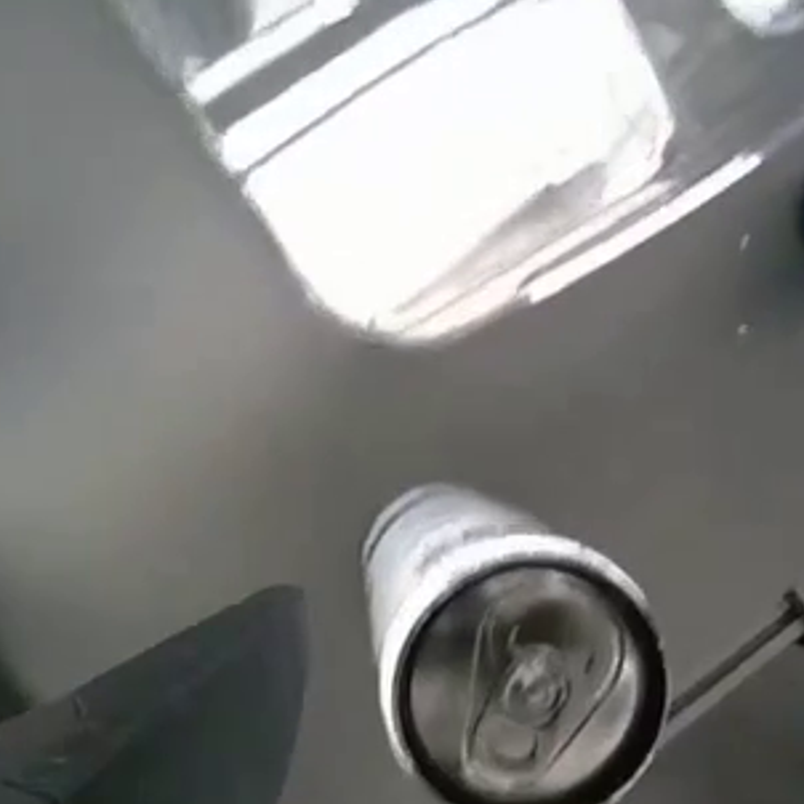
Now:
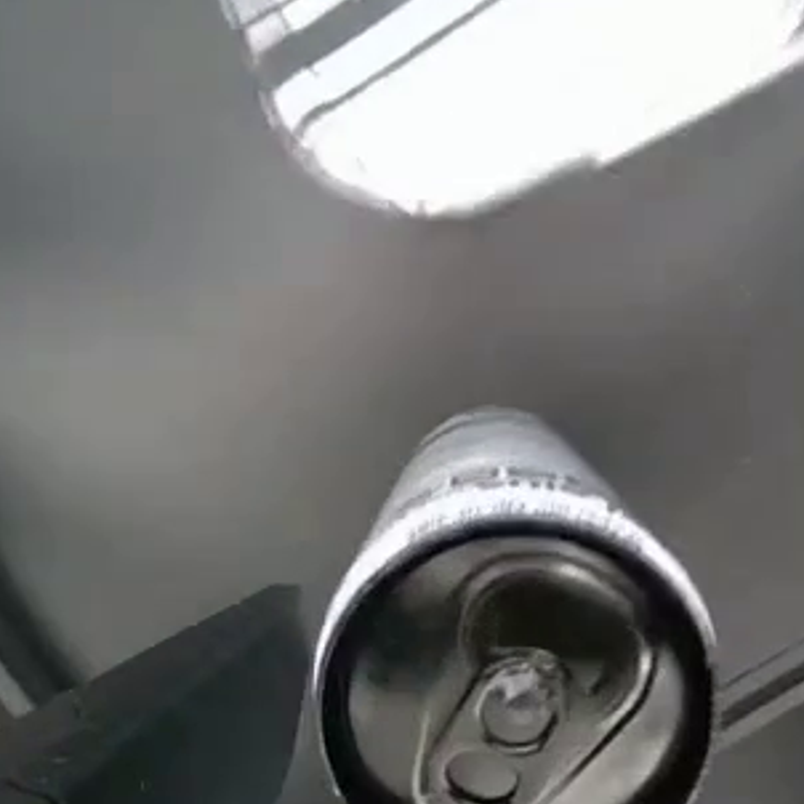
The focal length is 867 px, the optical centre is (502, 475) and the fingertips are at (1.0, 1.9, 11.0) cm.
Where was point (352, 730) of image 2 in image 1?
[420, 719]
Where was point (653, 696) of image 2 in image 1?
[625, 680]
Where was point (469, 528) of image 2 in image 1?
[494, 565]
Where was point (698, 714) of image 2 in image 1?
[654, 696]
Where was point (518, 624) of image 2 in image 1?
[529, 633]
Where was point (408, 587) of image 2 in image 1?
[456, 614]
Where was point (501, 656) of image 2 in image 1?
[519, 655]
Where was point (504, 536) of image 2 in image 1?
[516, 570]
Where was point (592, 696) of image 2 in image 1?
[583, 680]
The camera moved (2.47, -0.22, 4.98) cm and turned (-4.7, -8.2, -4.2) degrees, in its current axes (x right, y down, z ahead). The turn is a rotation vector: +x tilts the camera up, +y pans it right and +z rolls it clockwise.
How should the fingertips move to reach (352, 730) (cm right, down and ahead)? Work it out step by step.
In image 1: (420, 719)
Lens distortion: small
Corrected for the turn = (420, 719) rotated by (4.7, 8.2, 4.2) degrees = (530, 641)
Shift in x = 530 - 352 = 178 px
Pixels from centre = 530 - 502 = 28 px
Depth = (focal length × move right - pixels from centre × move ahead) / shift = (867 × 2.47 - 28 × 4.98) / 178 = (2141.49 - 139.44) / 178 = 2002.05 / 178 = 11.2 cm
Right of the camera = (x - centre x) × depth / focal length = (352 - 502) × 11.2 / 867 = -1.9 cm
Down from the camera = (y - centre y) × depth / focal length = (730 - 475) × 11.2 / 867 = 3.3 cm
Offset = (right, down, depth) - fingertips = (-1.9, 3.3, 11.2) - (1.0, 1.9, 11.0) = (-2.9, 1.4, 0.2) cm
Between the fingers? maybe
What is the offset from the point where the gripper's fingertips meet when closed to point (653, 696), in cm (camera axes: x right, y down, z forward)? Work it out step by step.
In image 1: (625, 680)
Lens distortion: small
Corrected for the turn = (625, 680) rotated by (4.7, 8.2, 4.2) degrees = (739, 624)
Shift in x = 739 - 653 = 86 px
Pixels from centre = 739 - 502 = 237 px
Depth = (focal length × move right - pixels from centre × move ahead) / shift = (867 × 2.47 - 237 × 4.98) / 86 = (2141.49 - 1180.26) / 86 = 961.23 / 86 = 11.2 cm
Right of the camera = (x - centre x) × depth / focal length = (653 - 502) × 11.2 / 867 = 2.0 cm
Down from the camera = (y - centre y) × depth / focal length = (696 - 475) × 11.2 / 867 = 2.9 cm
Offset = (right, down, depth) - fingertips = (2.0, 2.9, 11.2) - (1.0, 1.9, 11.0) = (1.0, 1.0, 0.2) cm
Between the fingers? yes
